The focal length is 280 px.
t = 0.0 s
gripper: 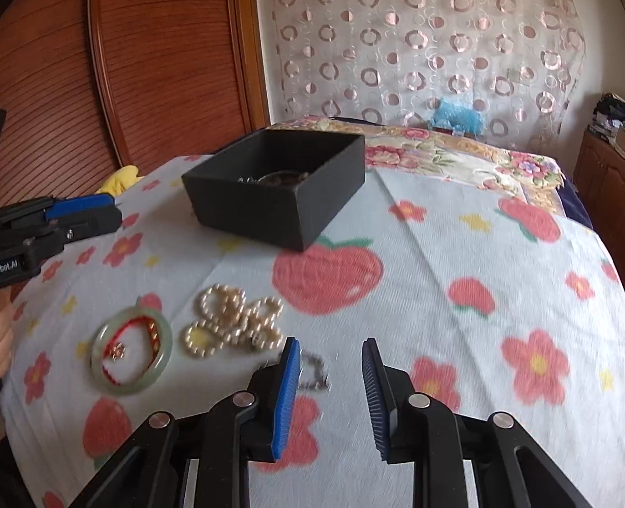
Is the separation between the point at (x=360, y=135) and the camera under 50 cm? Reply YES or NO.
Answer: YES
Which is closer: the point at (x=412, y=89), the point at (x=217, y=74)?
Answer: For the point at (x=412, y=89) versus the point at (x=217, y=74), closer to the camera is the point at (x=217, y=74).
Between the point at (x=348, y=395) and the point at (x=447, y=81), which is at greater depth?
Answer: From the camera's viewpoint, the farther of the point at (x=348, y=395) and the point at (x=447, y=81) is the point at (x=447, y=81).
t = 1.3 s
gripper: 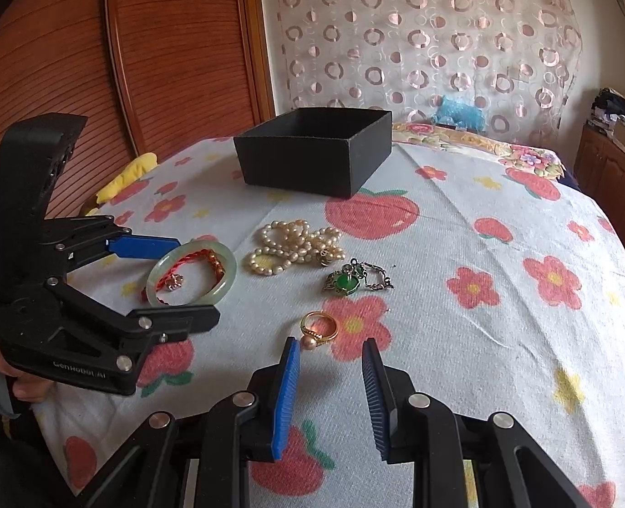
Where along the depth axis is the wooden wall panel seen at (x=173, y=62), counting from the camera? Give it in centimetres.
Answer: In this image, the depth of the wooden wall panel seen at (x=173, y=62) is roughly 79.9 cm.
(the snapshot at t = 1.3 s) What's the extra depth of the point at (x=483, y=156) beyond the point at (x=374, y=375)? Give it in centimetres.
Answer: The point at (x=483, y=156) is more remote from the camera than the point at (x=374, y=375) by 90.8 cm.
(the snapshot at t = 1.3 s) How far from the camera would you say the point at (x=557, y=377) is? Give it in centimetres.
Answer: The estimated depth of the point at (x=557, y=377) from the camera is 9.7 cm.
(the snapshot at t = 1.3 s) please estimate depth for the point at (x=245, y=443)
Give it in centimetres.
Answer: The point at (x=245, y=443) sits 6.2 cm from the camera.
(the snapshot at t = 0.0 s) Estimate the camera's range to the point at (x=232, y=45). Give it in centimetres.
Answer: The depth of the point at (x=232, y=45) is 102.8 cm.
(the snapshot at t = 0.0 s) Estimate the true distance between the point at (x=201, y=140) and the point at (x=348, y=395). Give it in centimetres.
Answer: From the point at (x=201, y=140) to the point at (x=348, y=395) it is 122.6 cm.
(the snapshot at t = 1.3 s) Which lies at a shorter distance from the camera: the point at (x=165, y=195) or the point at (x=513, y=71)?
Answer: Comparing the point at (x=165, y=195) with the point at (x=513, y=71), the nearer to the camera is the point at (x=165, y=195).
